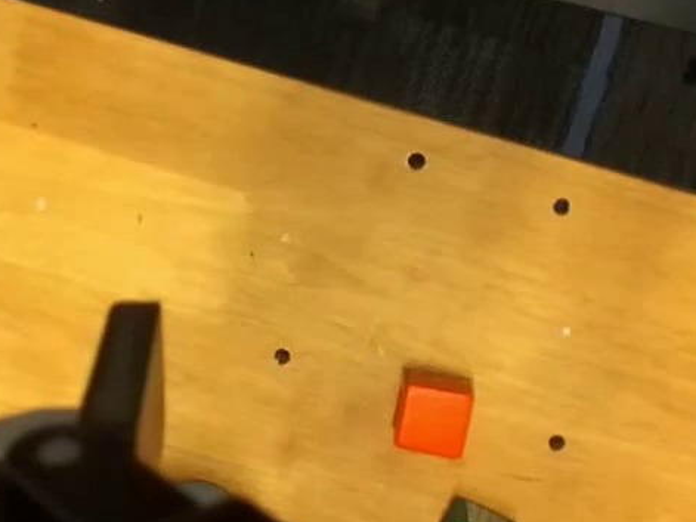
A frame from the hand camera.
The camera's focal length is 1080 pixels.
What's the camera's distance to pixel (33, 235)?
611 mm
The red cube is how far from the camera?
584 mm
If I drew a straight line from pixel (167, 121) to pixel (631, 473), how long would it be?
321 mm
